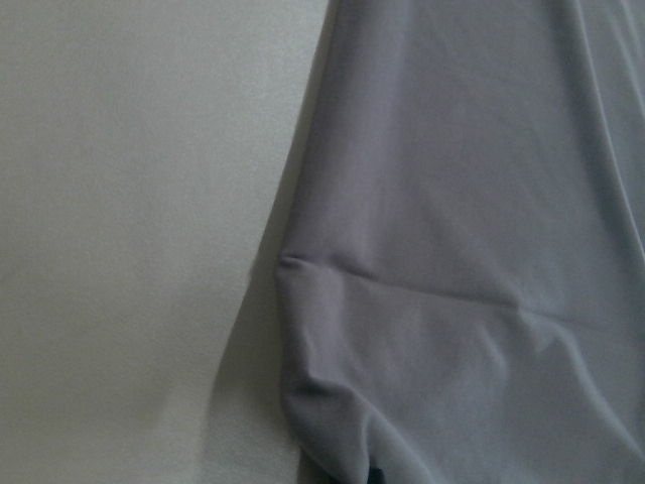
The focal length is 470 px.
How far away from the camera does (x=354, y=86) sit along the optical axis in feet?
0.650

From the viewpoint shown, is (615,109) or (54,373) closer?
(54,373)

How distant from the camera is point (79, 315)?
142 mm

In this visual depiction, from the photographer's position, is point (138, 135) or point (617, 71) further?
point (617, 71)

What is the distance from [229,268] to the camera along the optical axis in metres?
0.166

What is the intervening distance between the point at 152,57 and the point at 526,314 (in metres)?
0.207

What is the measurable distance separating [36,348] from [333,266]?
0.103 meters

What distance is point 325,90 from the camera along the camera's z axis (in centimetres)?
19.3

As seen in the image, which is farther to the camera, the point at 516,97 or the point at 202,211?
the point at 516,97

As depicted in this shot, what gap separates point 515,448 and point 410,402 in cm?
7.4

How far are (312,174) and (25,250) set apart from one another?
0.330 ft

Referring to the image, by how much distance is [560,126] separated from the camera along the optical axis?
270mm

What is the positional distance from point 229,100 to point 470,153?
12.3cm

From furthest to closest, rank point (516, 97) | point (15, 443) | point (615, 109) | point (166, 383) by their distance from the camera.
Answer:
point (615, 109), point (516, 97), point (166, 383), point (15, 443)

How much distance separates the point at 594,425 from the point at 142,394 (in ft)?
0.792

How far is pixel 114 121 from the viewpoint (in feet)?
0.496

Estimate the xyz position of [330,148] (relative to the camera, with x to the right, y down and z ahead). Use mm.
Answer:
(3, -39, 190)

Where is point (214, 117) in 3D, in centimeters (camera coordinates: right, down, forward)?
(-3.9, -4.6, 16.8)

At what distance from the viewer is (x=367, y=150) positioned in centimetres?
19.8

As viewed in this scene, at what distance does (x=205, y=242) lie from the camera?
0.163 m

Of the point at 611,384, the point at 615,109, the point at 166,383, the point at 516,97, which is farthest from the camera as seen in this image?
the point at 615,109

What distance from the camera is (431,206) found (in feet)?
0.709

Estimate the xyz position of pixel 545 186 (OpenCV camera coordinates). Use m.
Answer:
(0.123, -0.032, 0.259)
